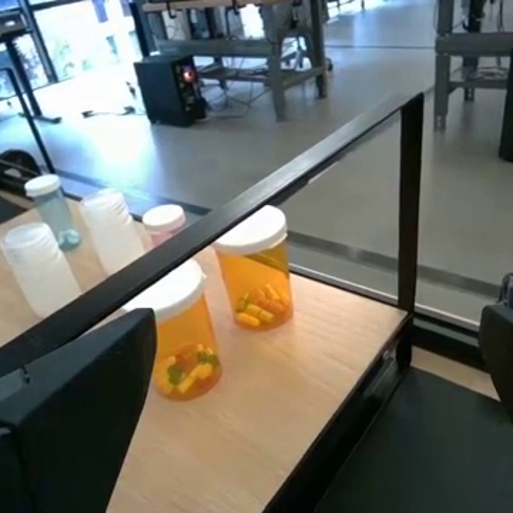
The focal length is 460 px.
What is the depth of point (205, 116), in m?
3.747
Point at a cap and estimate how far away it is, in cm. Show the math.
Pixel: (261, 232)
Opposite edges: (230, 253), (284, 215)
Span in the image = sqrt((284 - 230)^2 + (253 - 215)^2) = 66 px
Physical span: about 3.8 cm
Distance = focal length * physical span / span in the image = 460 * 3.8 / 66 = 26.5 cm
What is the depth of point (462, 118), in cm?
318.2
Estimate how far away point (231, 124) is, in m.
3.481
